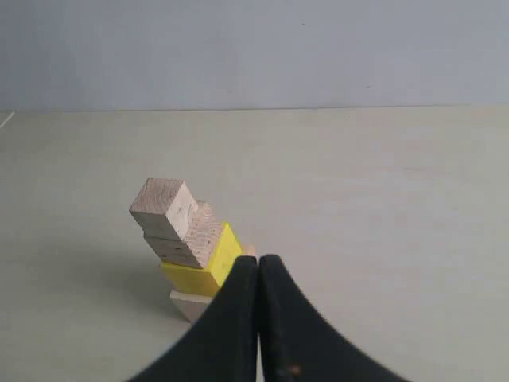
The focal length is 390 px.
**How far forward until the jaws are level with the yellow cube at column 203, row 282? Reply in plain English.**
Looks like 0.24 metres.

**With 0.35 metres more along my pointing direction, would I still be short of the grainy wood cube at column 163, row 208? (Y/N)**
N

**Is the grainy wood cube at column 163, row 208 right of the gripper or left of it? Reply in plain English.**
Left, no doubt.

**am i left of the yellow cube at column 203, row 282
(Y/N)**
N

